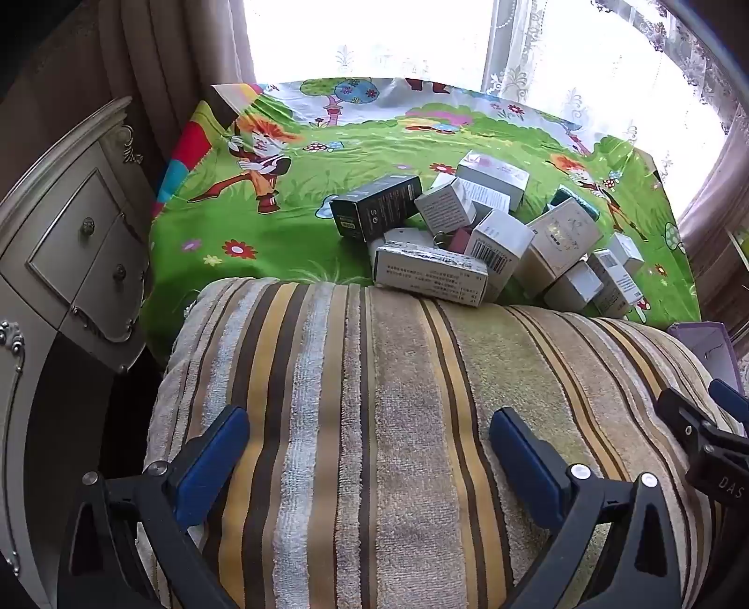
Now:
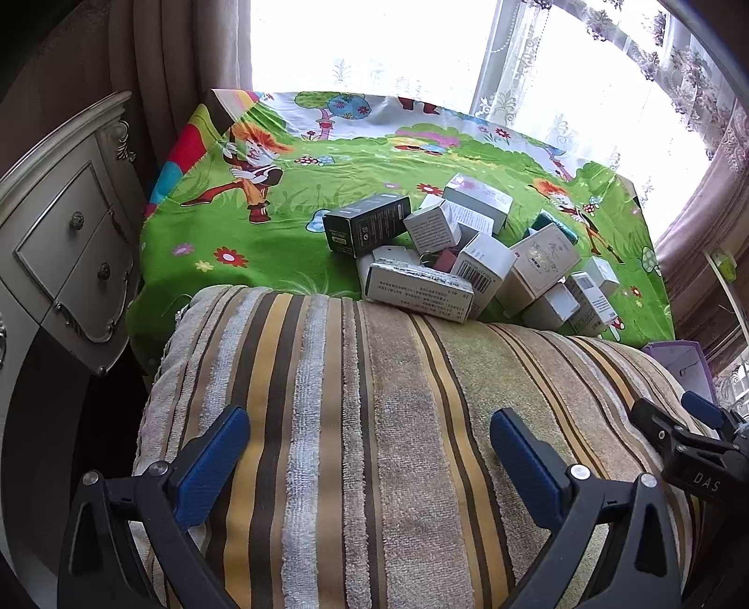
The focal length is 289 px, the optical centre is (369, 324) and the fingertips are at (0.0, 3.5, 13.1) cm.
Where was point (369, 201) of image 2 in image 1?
[377, 183]
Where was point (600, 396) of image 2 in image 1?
[625, 386]
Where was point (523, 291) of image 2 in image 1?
[543, 270]
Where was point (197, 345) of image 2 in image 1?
[199, 342]
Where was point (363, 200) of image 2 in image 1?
[372, 182]
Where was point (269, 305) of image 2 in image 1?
[271, 297]
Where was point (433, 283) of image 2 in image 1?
[444, 265]
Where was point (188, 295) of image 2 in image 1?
[197, 291]
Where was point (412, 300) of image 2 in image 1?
[423, 284]
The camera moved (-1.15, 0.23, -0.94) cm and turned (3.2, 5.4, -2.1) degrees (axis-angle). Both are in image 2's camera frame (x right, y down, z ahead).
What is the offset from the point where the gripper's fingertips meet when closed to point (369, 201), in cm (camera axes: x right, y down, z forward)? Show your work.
Same point in image 1: (377, 183)
Lens distortion: too large to triangulate
Depth: about 26.9 cm
Right of the camera: about 0.0 cm
Down from the camera: about -12.1 cm
From the fingertips = (right, down, depth) - fingertips = (0.0, -12.1, 26.9) - (0.0, 3.5, 13.1) = (0.0, -15.6, 13.8) cm
Would the fingertips close on that exact spot? no
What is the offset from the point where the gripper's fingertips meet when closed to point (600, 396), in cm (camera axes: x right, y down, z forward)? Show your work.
Same point in image 1: (625, 386)
Lens distortion: too large to triangulate
Depth: about 13.6 cm
Right of the camera: about 14.7 cm
Down from the camera: about 4.6 cm
From the fingertips = (right, down, depth) - fingertips = (14.7, 4.6, 13.6) - (0.0, 3.5, 13.1) = (14.7, 1.1, 0.5) cm
Would the fingertips close on that exact spot? no
